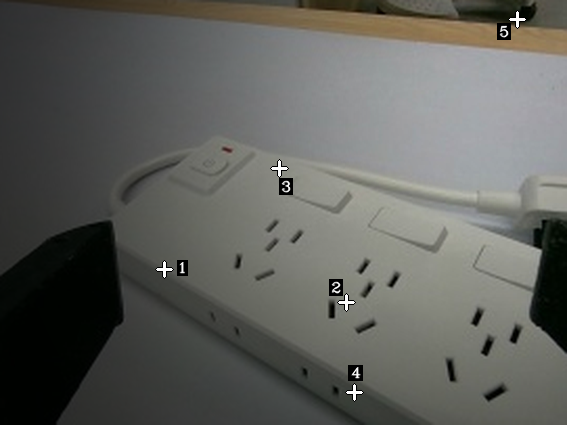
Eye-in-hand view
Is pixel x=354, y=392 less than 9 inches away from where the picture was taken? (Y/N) Y.
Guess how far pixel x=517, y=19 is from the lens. 65.9 inches.
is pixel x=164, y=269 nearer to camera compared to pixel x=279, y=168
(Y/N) Y.
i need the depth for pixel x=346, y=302 6.6 inches.
